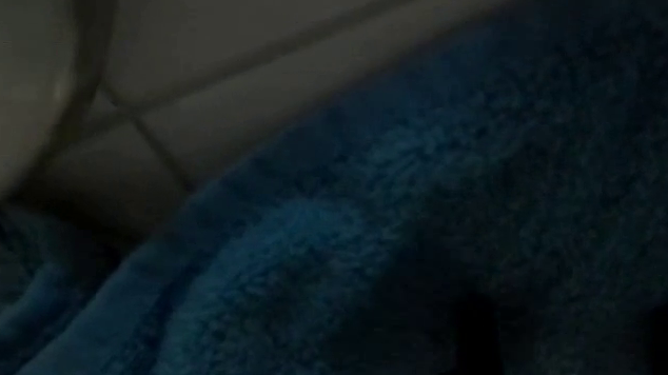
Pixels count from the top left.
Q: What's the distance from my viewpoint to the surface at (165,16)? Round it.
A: 14 cm.
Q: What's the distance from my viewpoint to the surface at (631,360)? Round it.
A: 16 cm.
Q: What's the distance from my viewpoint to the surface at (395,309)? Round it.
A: 15 cm.
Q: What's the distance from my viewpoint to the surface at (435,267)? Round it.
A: 15 cm.
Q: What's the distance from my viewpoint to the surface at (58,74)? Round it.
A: 13 cm.
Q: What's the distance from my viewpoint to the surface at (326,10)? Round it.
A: 13 cm.
